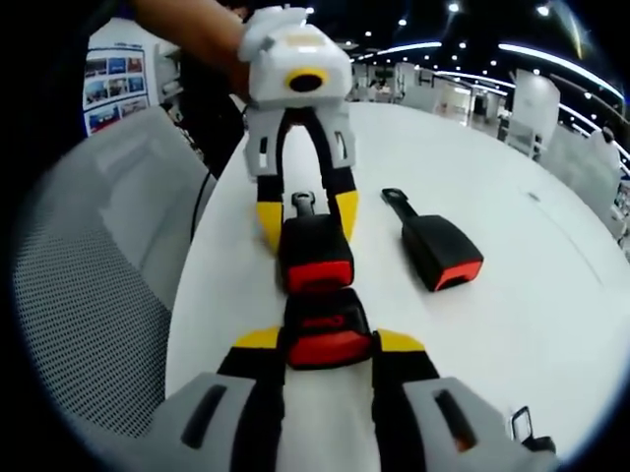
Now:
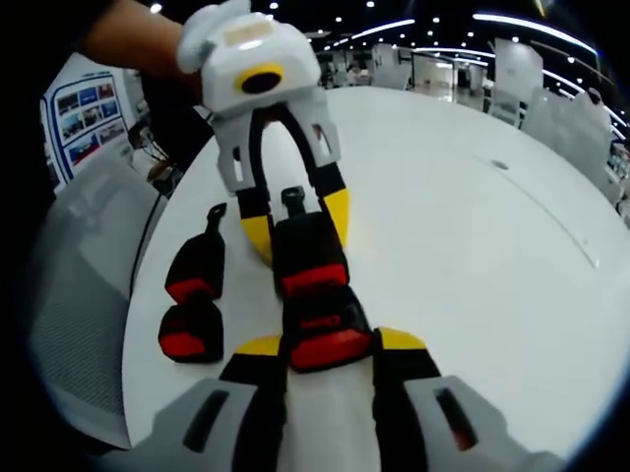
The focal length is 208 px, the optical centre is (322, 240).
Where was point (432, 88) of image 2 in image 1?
[448, 112]
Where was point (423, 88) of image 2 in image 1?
[440, 111]
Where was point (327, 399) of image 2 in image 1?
[477, 371]
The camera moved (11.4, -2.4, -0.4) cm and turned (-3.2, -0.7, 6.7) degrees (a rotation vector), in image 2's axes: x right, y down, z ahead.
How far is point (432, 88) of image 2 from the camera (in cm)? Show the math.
Same point in image 1: (448, 112)
Lens distortion: too large to triangulate
Estimated depth ≈ 393.3 cm
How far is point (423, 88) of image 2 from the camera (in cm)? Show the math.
Same point in image 1: (440, 111)
Lens distortion: too large to triangulate
Estimated depth ≈ 407.7 cm
